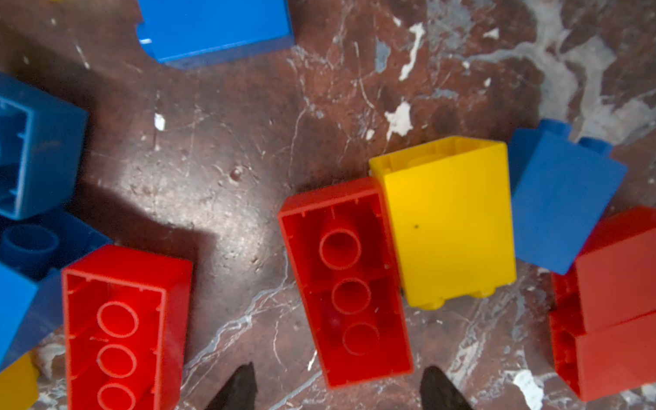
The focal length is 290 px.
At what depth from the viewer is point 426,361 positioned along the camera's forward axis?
129 millimetres

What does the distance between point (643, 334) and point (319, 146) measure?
13.9cm

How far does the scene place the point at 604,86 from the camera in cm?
9.9

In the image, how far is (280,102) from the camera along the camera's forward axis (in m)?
0.10

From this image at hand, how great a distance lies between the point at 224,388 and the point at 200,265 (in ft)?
0.16

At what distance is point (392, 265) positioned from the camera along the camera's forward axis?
0.09m

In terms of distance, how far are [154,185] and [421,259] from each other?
0.10m

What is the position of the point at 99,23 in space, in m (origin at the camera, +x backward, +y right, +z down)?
(-0.096, -0.072, -0.054)

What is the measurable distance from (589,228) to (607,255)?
0.01m

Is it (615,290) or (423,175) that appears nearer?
(423,175)

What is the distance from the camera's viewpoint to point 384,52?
0.10 metres

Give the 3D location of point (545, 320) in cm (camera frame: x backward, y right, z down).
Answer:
(-12.3, 9.4, 4.6)

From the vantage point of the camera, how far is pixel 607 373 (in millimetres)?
112

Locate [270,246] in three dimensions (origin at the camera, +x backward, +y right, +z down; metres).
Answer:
(-0.115, -0.022, 0.015)

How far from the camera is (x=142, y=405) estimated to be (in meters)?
0.11

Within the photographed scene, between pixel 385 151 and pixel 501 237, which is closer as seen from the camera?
pixel 501 237

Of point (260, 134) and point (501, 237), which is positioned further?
point (260, 134)

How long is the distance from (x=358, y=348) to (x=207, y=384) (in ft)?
0.26

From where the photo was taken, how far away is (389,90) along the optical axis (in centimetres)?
10.0

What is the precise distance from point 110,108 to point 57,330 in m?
0.09

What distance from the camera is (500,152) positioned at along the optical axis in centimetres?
7.4
